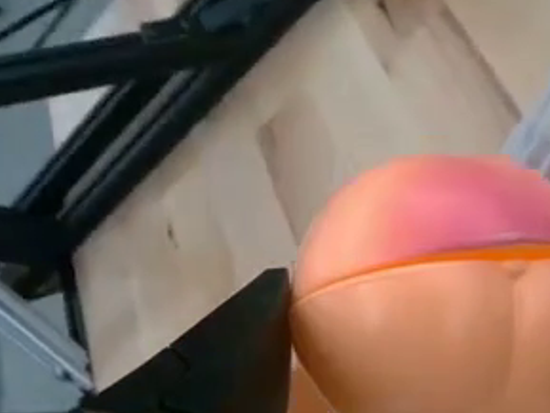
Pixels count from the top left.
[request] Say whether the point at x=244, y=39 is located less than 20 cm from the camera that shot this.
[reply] No
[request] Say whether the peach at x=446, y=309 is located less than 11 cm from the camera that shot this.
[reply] Yes
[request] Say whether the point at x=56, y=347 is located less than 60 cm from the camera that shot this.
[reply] Yes
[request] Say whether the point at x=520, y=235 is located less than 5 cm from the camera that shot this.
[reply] No
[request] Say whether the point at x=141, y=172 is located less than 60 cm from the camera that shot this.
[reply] Yes
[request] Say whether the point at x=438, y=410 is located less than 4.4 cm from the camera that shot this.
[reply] No
